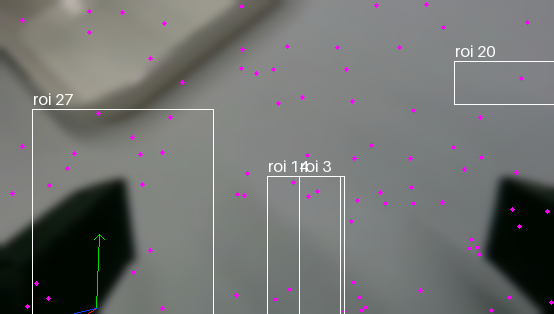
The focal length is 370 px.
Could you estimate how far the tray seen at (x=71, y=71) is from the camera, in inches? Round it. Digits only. 8
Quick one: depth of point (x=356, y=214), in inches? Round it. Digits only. 5
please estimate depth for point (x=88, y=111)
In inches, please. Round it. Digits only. 6
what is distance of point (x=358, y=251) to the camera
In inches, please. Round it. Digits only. 5
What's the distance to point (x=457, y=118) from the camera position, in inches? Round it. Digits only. 5
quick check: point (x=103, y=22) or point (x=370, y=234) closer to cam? point (x=370, y=234)
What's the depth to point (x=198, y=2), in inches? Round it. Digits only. 8
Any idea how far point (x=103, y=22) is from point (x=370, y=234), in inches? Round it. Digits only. 8
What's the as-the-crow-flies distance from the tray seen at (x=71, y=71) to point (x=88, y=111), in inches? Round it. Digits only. 2
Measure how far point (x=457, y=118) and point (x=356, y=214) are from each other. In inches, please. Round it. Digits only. 2
